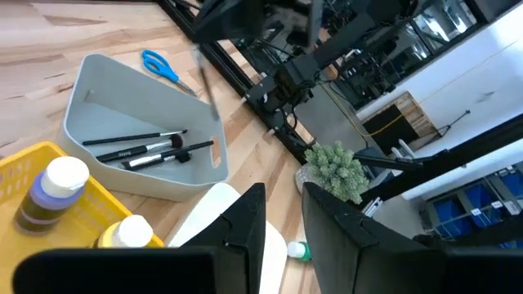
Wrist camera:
In the wrist camera frame, the gripper points at the yellow bottle seen at <127, 233> by going down.
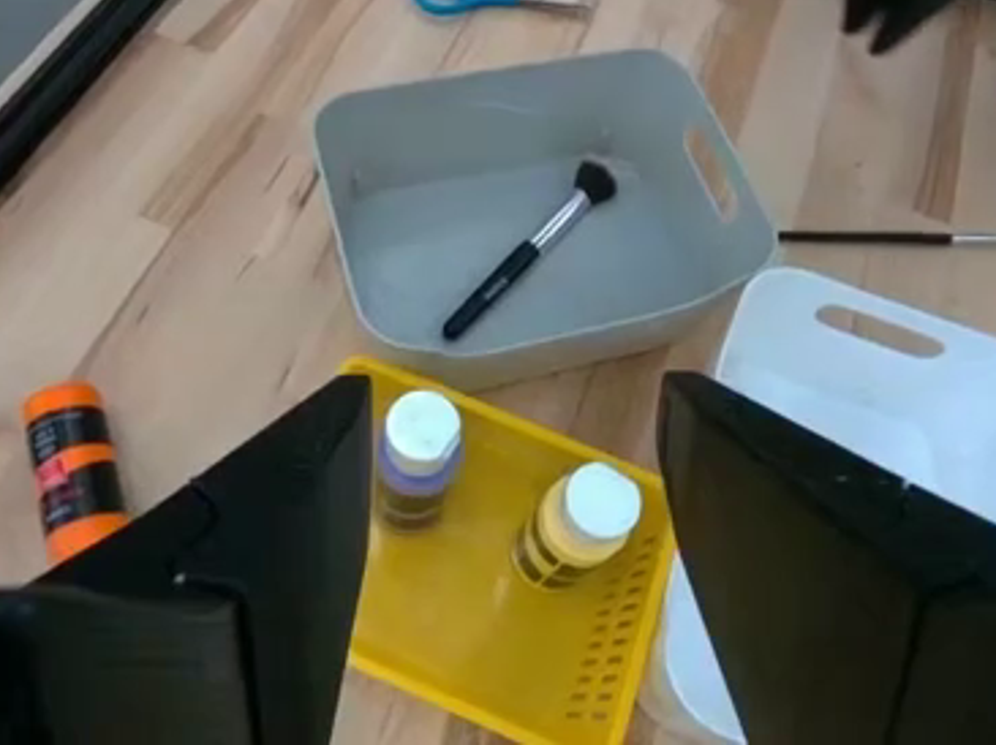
In the wrist camera frame, the gripper points at the orange bottle seen at <83, 512> by going down.
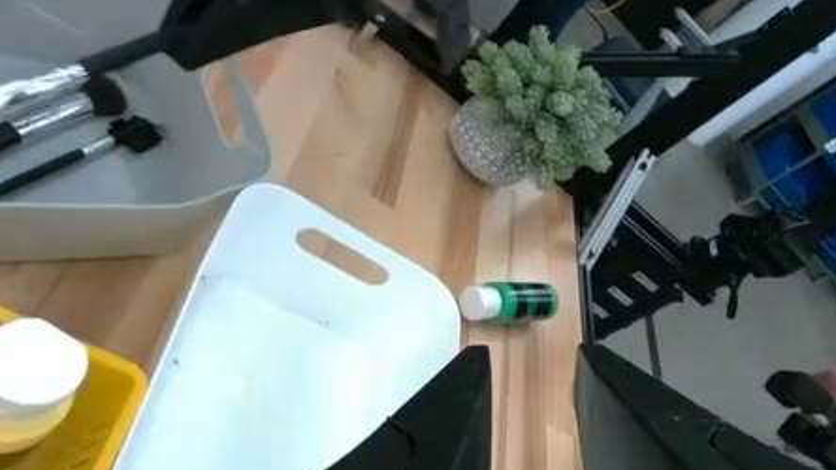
In the wrist camera frame, the gripper points at the yellow bottle by going down.
